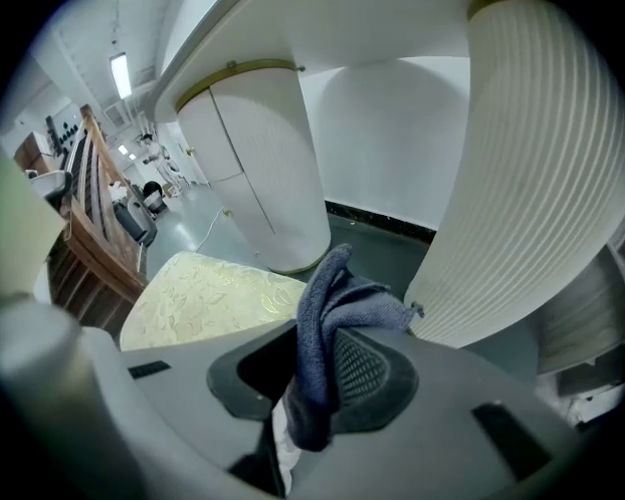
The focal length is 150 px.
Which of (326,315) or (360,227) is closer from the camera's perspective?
(326,315)

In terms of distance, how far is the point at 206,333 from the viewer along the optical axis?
0.133 meters

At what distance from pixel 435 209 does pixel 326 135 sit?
1.856ft

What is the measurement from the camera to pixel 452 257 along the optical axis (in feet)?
0.744

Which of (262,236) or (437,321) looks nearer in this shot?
(437,321)

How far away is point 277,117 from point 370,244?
643 millimetres

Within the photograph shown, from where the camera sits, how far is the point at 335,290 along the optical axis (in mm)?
106

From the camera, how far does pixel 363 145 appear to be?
0.522m

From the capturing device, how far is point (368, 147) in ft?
1.688

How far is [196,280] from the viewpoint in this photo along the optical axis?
19.0 cm

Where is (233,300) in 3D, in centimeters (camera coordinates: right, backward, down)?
(-8.9, -15.7, 5.8)

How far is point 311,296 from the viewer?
101mm

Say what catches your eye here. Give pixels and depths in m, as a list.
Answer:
- cloth (326, 303): 0.101 m

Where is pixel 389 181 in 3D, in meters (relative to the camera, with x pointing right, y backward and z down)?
(0.321, -0.561, -0.287)

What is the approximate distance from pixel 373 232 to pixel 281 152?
60.6cm

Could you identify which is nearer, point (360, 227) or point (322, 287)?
point (322, 287)

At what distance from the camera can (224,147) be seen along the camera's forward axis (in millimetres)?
297

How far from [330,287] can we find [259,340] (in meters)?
0.057
